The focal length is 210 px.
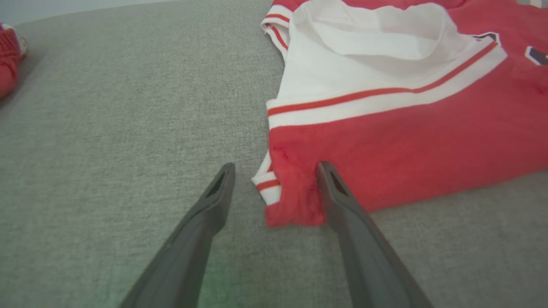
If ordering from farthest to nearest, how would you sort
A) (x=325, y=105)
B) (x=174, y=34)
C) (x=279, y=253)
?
(x=174, y=34) → (x=325, y=105) → (x=279, y=253)

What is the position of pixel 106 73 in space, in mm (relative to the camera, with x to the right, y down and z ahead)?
(-123, -66, 148)

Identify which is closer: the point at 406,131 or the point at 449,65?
the point at 406,131

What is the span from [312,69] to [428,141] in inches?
3.13

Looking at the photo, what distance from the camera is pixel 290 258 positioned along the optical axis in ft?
0.30

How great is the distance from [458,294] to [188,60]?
20.9 centimetres

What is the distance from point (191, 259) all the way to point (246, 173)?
51 mm

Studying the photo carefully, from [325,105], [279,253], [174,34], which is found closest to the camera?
[279,253]

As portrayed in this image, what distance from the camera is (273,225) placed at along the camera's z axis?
9.5 cm

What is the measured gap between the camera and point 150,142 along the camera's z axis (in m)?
0.12

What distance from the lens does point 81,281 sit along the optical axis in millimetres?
85

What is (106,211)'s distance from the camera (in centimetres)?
9.8

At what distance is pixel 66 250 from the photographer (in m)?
0.09

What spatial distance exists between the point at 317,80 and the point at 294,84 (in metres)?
0.01

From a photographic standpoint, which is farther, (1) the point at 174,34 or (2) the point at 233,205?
(1) the point at 174,34

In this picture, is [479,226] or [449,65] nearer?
[479,226]

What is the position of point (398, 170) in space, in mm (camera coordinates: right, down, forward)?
(64, 4, 105)

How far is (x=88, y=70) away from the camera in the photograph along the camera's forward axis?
151 millimetres

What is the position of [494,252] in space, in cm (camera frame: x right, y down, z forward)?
(10.6, 4.3, 9.3)

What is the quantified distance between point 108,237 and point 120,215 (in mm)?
10

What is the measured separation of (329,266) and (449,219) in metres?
0.07

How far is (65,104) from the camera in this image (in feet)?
0.43

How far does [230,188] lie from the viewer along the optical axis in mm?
96
